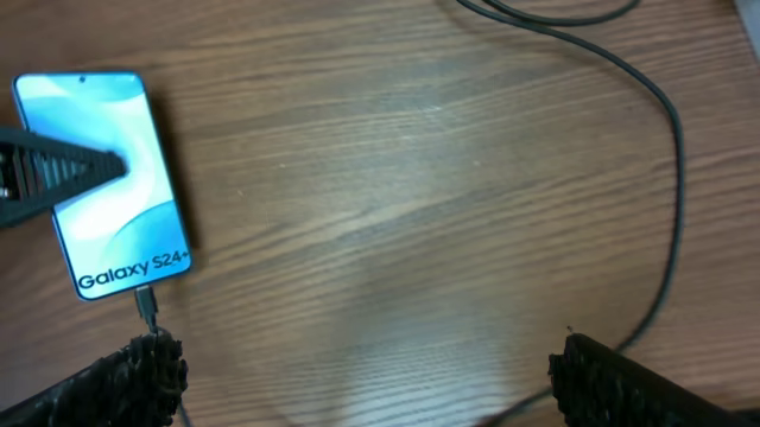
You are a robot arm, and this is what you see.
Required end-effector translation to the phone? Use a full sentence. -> In the end effector's own frame, reaching the phone takes a move of 20.9 centimetres left, 2.5 centimetres up and 20.6 centimetres forward.
